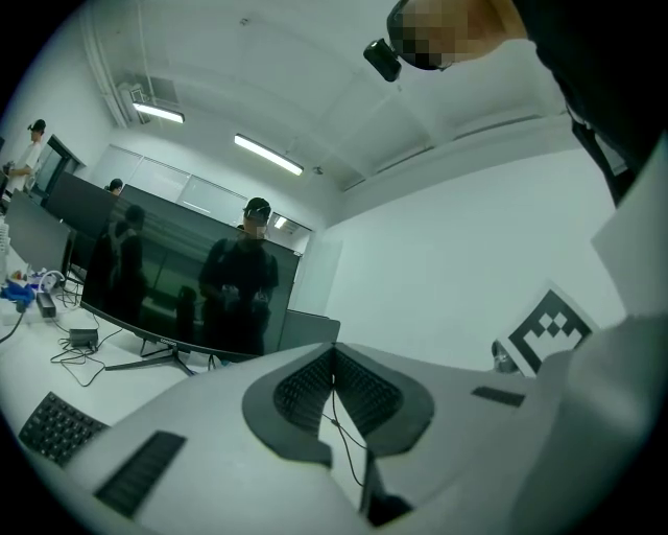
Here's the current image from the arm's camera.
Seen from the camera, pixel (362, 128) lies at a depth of 187.4 cm.
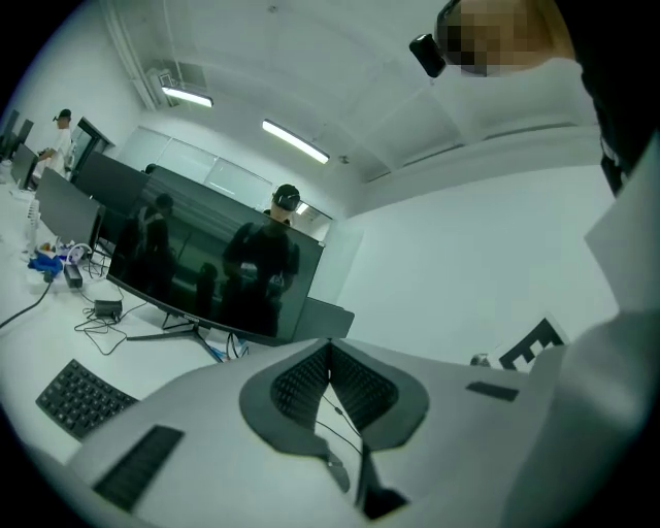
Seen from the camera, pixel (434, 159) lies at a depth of 181.4 cm.
